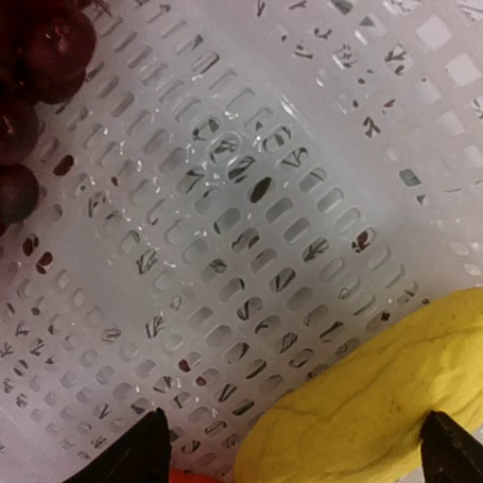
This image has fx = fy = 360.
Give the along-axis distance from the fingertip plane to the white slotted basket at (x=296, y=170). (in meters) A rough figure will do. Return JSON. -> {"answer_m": 0.06}
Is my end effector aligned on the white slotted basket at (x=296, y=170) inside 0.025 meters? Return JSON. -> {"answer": false}
